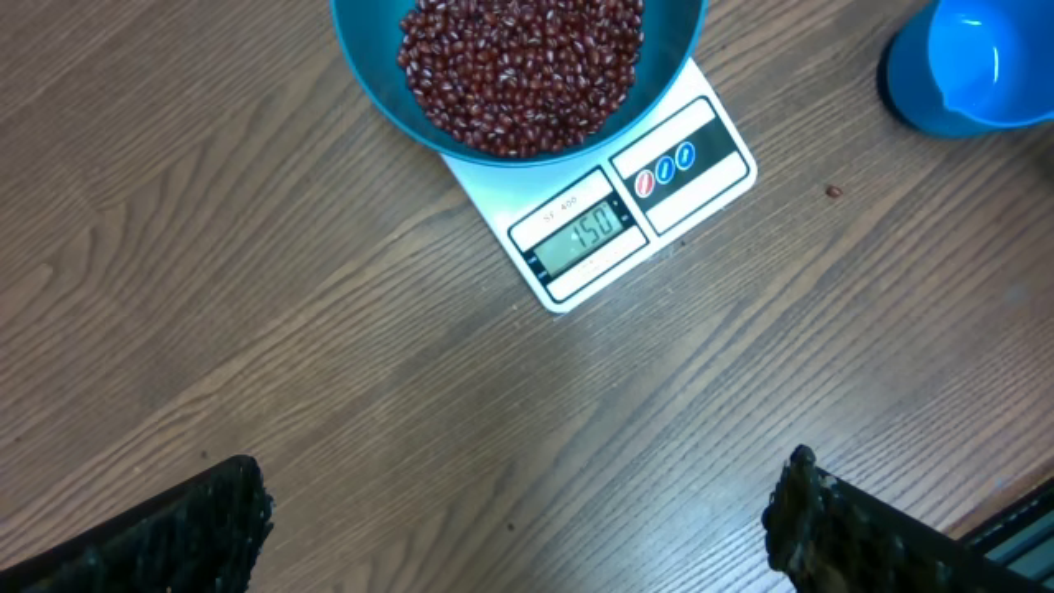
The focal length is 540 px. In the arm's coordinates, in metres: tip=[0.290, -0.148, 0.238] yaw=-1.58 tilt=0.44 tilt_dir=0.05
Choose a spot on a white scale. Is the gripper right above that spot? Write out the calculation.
White scale: at (583, 214)
Spot straight below the gripper: (538, 345)
Offset right in the image: about 0.026 m
Offset up in the image: about 0.081 m
Image right, in the arm's axes = (cos(yaw), sin(yaw)) = (cos(-1.58), sin(-1.58)) = (-0.009, -1.000)
Image up, in the arm's axes = (-sin(yaw), cos(yaw)) = (1.000, -0.009)
Move = offset right * image right + offset up * image up = 0.026 * (-0.009, -1.000) + 0.081 * (1.000, -0.009) = (0.081, -0.027) m
Goal = tip + move = (0.290, -0.148) + (0.081, -0.027) = (0.371, -0.175) m
Length of the move = sqrt(0.081^2 + (-0.027)^2) = 0.085 m
Lined up (within 0.02 m)? 0.085 >= 0.02, so no
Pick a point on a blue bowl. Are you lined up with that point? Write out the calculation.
Blue bowl: at (371, 43)
Spot straight below the gripper: (538, 345)
Offset right in the image: about -0.084 m
Offset up in the image: about 0.157 m
Image right, in the arm's axes = (cos(yaw), sin(yaw)) = (cos(-1.58), sin(-1.58)) = (-0.009, -1.000)
Image up, in the arm's axes = (-sin(yaw), cos(yaw)) = (1.000, -0.009)
Move = offset right * image right + offset up * image up = -0.084 * (-0.009, -1.000) + 0.157 * (1.000, -0.009) = (0.158, 0.083) m
Goal = tip + move = (0.290, -0.148) + (0.158, 0.083) = (0.448, -0.065) m
Length of the move = sqrt(0.158^2 + 0.083^2) = 0.178 m
Lined up (within 0.02 m)? 0.178 >= 0.02, so no
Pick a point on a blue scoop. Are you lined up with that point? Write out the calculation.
Blue scoop: at (972, 55)
Spot straight below the gripper: (538, 345)
Offset right in the image: about 0.265 m
Offset up in the image: about 0.183 m
Image right, in the arm's axes = (cos(yaw), sin(yaw)) = (cos(-1.58), sin(-1.58)) = (-0.009, -1.000)
Image up, in the arm's axes = (-sin(yaw), cos(yaw)) = (1.000, -0.009)
Move = offset right * image right + offset up * image up = 0.265 * (-0.009, -1.000) + 0.183 * (1.000, -0.009) = (0.181, -0.267) m
Goal = tip + move = (0.290, -0.148) + (0.181, -0.267) = (0.471, -0.415) m
Length of the move = sqrt(0.181^2 + (-0.267)^2) = 0.323 m
Lined up (within 0.02 m)? 0.323 >= 0.02, so no
